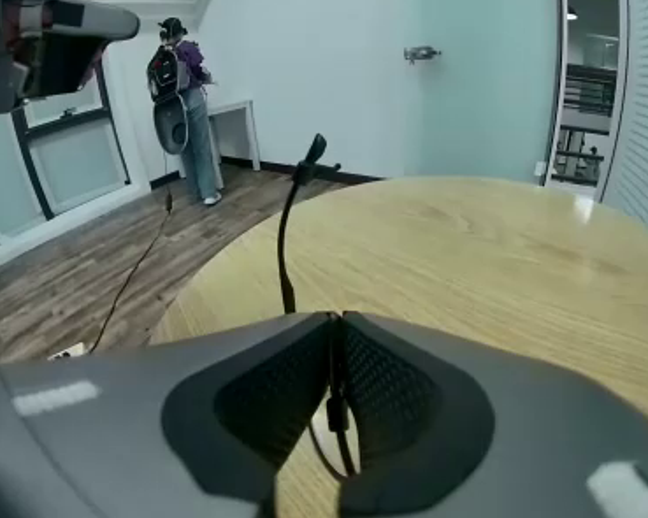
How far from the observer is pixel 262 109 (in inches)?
84.70

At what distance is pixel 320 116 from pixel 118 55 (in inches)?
79.27

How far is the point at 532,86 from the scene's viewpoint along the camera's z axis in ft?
3.19

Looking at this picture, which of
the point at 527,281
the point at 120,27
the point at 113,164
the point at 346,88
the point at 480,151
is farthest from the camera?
the point at 113,164

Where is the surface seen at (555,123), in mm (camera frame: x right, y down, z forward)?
(1288, -661, 1024)

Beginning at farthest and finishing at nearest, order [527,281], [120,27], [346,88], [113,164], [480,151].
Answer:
[113,164] → [346,88] → [480,151] → [527,281] → [120,27]

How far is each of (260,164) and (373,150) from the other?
1306mm

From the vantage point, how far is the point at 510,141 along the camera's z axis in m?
1.23

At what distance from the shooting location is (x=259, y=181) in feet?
7.70

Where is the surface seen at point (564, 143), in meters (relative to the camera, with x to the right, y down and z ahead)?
(1.516, -0.626, 1.180)

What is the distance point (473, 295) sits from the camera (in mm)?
217

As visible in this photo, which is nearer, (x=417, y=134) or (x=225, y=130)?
(x=417, y=134)

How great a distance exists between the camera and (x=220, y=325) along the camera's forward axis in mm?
225

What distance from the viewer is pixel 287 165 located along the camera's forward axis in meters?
2.38

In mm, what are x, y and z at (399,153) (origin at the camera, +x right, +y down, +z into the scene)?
(530, -716, 1692)

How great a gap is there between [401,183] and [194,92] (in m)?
2.04

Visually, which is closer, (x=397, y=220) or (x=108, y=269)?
(x=397, y=220)

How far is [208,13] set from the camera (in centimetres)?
180.9

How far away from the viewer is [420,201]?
0.36 meters

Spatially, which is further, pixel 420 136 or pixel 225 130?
pixel 225 130

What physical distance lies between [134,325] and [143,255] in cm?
62.0

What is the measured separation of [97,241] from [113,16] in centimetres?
224.4

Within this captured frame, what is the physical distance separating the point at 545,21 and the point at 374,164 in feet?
4.67
